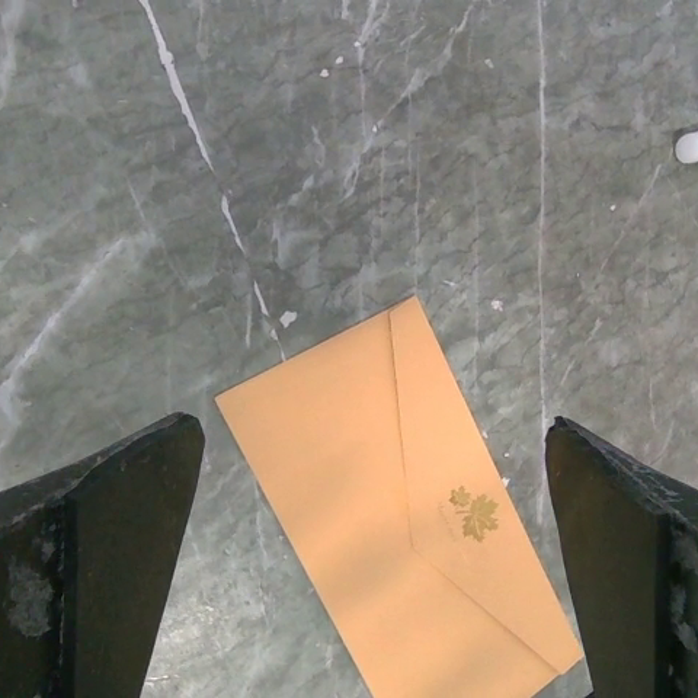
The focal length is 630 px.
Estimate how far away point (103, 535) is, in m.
0.100
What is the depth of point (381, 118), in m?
0.317
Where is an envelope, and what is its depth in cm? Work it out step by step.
Pixel: (378, 480)
Opposite edges: (310, 578), (501, 481)
Size in pixels = √((501 - 310)² + (578 - 481)²) = 214 px
True size ≈ 11.0 cm
Depth = focal length × true size / size in pixels = 630 × 11.0 / 214 = 32.4 cm
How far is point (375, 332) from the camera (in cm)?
31.1
